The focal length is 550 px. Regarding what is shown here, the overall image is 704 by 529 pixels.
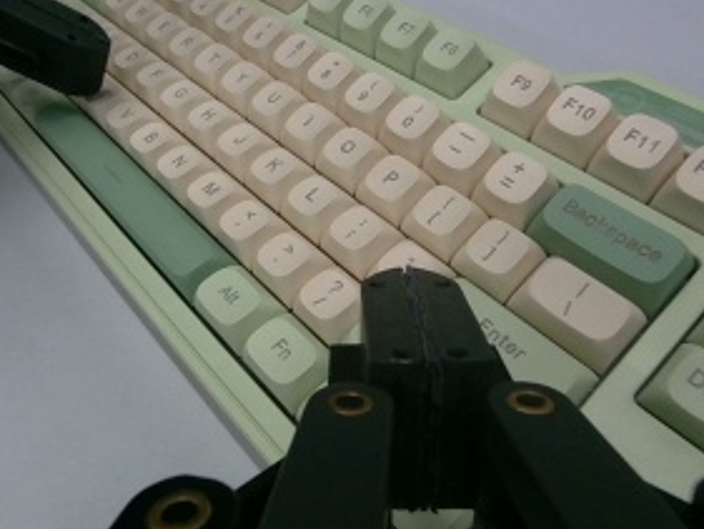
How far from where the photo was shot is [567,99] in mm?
150

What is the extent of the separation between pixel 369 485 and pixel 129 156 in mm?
171

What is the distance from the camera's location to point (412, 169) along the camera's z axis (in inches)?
6.13

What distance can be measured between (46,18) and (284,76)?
0.265 ft

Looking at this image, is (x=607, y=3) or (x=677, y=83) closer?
(x=677, y=83)

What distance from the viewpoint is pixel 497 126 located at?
163 mm

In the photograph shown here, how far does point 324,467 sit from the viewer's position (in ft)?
0.182

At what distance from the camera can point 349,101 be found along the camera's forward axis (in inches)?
6.85

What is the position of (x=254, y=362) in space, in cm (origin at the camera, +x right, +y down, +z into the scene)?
(-2.4, 2.4, 13.6)

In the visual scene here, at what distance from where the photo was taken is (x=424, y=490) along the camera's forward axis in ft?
0.242

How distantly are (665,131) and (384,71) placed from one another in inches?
3.50

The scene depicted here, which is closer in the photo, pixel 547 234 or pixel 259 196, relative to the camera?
pixel 547 234

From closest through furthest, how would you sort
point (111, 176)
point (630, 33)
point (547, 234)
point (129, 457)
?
point (547, 234), point (129, 457), point (111, 176), point (630, 33)

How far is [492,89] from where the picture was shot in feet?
0.529

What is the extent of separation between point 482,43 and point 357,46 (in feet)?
0.142

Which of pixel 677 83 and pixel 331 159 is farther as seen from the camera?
pixel 677 83

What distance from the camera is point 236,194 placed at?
16.7 centimetres

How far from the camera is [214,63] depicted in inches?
7.99

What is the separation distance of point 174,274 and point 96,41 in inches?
3.61

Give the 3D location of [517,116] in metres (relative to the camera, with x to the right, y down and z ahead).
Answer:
(0.047, -0.042, 0.156)

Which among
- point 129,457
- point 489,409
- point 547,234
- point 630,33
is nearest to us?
point 489,409

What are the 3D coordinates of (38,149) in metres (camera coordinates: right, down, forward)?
(-0.118, -0.044, 0.207)

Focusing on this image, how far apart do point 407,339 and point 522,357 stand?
57 millimetres
